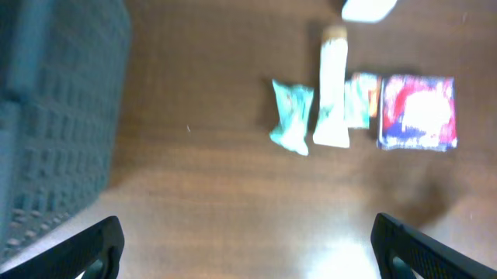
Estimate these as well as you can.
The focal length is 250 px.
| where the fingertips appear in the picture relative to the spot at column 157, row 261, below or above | Above. |
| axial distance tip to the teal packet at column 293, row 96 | 0.353 metres. |
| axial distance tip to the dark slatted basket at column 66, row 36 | 0.183 metres. |
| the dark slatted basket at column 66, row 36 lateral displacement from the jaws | Left 0.172 metres. |
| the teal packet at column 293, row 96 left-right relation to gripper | Right. |
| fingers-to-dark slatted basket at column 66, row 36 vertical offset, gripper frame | Up 0.057 metres. |
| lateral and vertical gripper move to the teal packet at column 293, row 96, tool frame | Right 0.076 metres, then down 0.052 metres. |
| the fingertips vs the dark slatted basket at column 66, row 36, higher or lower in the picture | Lower. |
